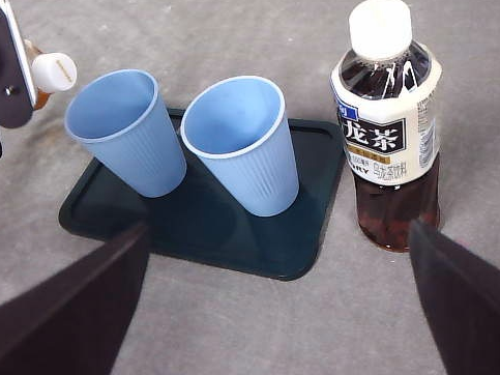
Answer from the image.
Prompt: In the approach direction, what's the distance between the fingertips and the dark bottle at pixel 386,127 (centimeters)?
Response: approximately 13.1cm

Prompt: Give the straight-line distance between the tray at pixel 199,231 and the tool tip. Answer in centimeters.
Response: approximately 30.6cm

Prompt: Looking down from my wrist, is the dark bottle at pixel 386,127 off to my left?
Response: no

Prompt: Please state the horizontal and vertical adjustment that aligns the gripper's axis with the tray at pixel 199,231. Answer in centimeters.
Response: left 7.1cm; down 16.6cm

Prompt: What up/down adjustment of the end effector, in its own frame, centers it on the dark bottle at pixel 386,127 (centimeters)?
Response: down 2.1cm

